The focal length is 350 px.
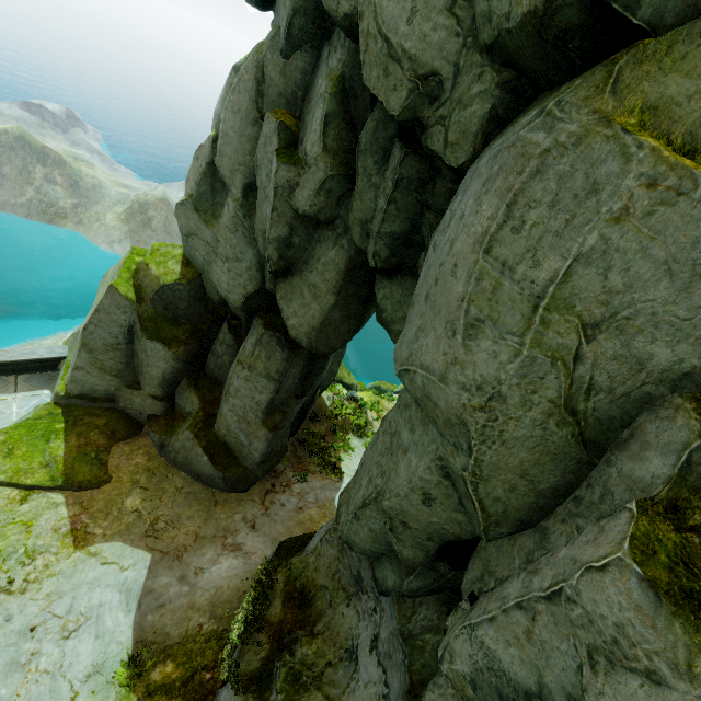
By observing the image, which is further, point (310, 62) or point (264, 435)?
point (264, 435)

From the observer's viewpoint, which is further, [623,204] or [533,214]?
[533,214]

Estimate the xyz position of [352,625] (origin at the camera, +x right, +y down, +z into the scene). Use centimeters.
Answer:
(3, 539, 686)

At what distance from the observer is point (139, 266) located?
12.5 meters

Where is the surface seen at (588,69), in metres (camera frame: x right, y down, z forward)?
(1.81, -2.13, 2.66)

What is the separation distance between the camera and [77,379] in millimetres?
13320

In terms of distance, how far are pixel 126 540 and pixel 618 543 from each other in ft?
44.5

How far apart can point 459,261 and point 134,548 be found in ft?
43.6

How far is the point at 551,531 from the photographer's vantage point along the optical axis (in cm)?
331

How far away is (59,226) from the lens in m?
38.7

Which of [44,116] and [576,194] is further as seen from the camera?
[44,116]

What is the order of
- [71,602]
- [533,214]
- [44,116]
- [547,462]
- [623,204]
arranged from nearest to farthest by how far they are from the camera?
[623,204]
[533,214]
[547,462]
[71,602]
[44,116]

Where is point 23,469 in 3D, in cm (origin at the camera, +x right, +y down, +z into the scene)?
(-1068, 388, 1145)

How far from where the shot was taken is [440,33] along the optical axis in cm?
407

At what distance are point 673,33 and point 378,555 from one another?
7.13m

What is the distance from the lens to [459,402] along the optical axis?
299 centimetres

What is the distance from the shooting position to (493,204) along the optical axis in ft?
9.55

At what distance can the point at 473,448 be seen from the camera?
306 centimetres

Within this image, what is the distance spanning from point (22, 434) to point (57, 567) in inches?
194

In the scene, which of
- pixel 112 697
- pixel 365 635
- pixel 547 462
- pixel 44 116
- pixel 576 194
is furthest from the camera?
pixel 44 116

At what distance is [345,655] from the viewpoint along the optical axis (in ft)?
21.8

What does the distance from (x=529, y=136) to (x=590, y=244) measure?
3.39 ft

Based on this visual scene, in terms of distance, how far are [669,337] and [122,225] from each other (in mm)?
49622
